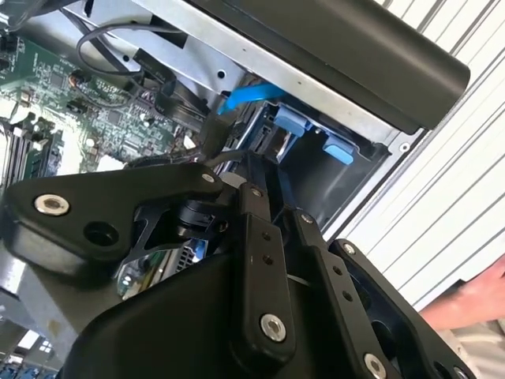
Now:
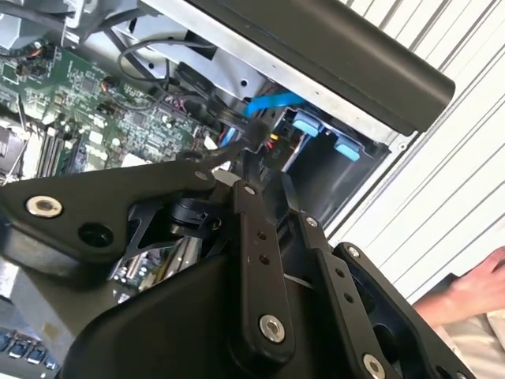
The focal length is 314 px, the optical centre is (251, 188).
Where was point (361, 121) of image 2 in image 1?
[354, 117]
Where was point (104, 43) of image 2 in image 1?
[72, 33]
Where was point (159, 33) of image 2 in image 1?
[121, 17]
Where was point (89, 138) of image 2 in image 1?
[62, 139]
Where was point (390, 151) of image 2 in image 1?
[389, 153]
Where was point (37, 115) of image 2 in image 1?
[4, 114]
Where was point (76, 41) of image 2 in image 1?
[5, 21]
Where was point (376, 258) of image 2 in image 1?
[377, 265]
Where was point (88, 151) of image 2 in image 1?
[61, 153]
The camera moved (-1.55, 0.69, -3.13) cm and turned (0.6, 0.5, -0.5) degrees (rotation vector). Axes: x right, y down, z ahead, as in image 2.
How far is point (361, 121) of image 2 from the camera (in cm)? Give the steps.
In image 1: (354, 117)
Lens distortion: small
Without the rotation = (354, 117) rotated by (-0.6, -0.5, 0.5) degrees = (351, 122)
Disparity in x = 351 − 361 = -10 px
Pixels from centre = 351 − 251 = 100 px
Depth = (focal length × move right − pixels from centre × move ahead) / disparity = (314 × (-1.55) − 100 × (-3.13)) / (-10) = (-486.7 − (-313)) / (-10) = -173.7 / (-10) = 17.4 cm
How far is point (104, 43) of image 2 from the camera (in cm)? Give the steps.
In image 1: (72, 33)
Lens distortion: small
Without the rotation = (72, 33) rotated by (-0.6, -0.5, 0.5) degrees = (71, 35)
Disparity in x = 71 − 104 = -33 px
Pixels from centre = 71 − 251 = -180 px
Depth = (focal length × move right − pixels from centre × move ahead) / disparity = (314 × (-1.55) − (-180) × (-3.13)) / (-33) = (-486.7 − 563.4) / (-33) = -1050.1 / (-33) = 31.8 cm
